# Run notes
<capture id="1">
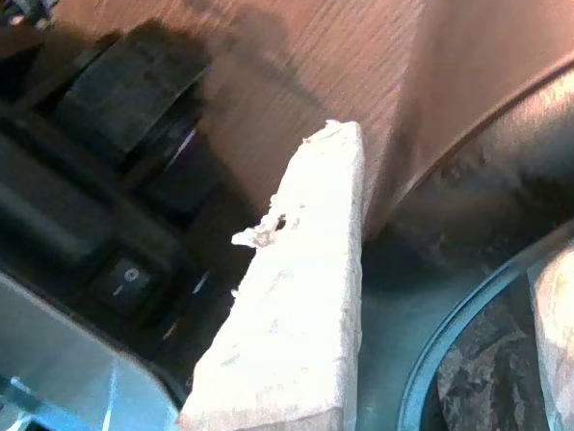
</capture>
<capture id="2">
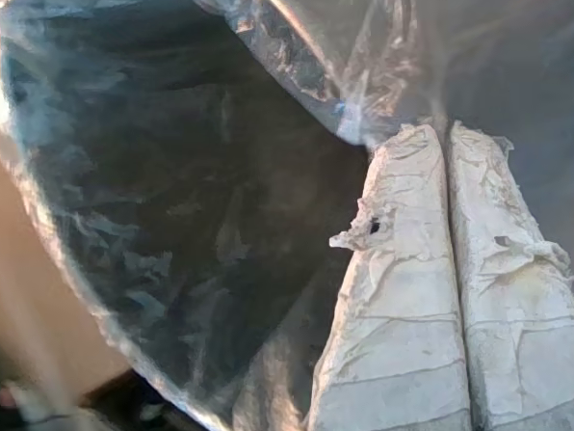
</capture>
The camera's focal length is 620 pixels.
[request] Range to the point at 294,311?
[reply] 11.2 inches
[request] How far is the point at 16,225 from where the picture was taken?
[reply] 47.6 inches
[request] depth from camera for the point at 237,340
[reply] 11.2 inches
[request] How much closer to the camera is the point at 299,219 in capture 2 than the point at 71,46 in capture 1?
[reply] 8.5 inches
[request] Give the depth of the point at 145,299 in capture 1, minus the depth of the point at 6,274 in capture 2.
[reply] -39.7 inches
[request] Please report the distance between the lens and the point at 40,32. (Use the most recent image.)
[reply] 9.1 inches
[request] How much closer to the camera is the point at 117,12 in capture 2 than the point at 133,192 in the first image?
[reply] 6.8 inches
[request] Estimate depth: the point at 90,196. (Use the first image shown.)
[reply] 14.3 inches
